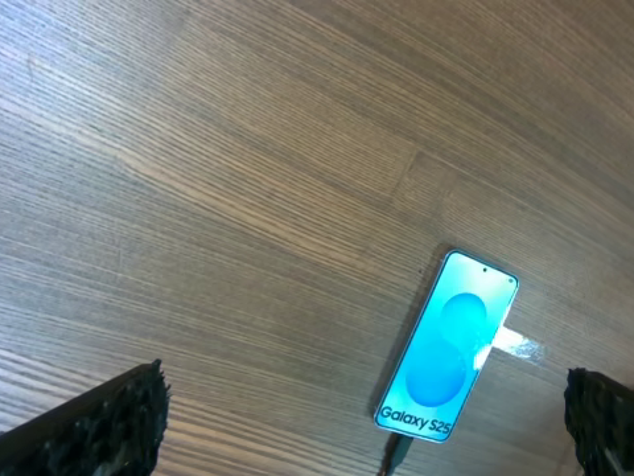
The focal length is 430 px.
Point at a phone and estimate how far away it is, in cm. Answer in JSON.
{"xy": [472, 295], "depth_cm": 32.9}
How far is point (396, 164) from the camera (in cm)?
30.3
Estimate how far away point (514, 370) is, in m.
0.36
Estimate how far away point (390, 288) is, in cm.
31.6
